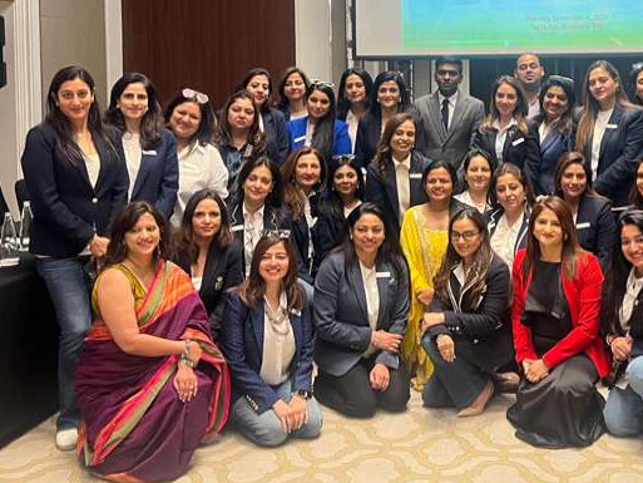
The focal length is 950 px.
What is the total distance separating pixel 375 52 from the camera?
7.22 metres

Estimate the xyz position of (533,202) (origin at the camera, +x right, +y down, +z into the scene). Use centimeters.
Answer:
(96, -18, 424)

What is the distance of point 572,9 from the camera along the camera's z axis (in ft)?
22.3

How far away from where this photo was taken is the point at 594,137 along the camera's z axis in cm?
466

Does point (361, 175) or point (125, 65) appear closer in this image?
point (361, 175)

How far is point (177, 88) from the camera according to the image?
7.71 meters

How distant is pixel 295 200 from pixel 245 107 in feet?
1.79

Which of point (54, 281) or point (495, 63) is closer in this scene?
point (54, 281)

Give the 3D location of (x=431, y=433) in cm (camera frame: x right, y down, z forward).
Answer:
(43, 75, 371)

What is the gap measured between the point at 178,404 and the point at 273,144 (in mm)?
1875

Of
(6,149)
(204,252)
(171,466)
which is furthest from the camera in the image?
(6,149)

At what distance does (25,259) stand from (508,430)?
207 centimetres

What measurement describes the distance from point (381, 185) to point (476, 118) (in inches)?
32.3

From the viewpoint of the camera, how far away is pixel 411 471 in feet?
10.9

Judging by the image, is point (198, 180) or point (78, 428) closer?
point (78, 428)

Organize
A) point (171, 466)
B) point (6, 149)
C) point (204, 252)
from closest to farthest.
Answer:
point (171, 466), point (204, 252), point (6, 149)

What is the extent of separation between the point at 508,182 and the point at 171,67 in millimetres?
4293

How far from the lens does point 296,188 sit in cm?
446

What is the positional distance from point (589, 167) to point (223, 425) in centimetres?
194

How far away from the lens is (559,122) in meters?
4.77

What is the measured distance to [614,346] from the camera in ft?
11.6

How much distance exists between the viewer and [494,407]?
13.1ft

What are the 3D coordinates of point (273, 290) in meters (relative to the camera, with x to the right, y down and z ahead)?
(-0.19, 0.19, 3.81)
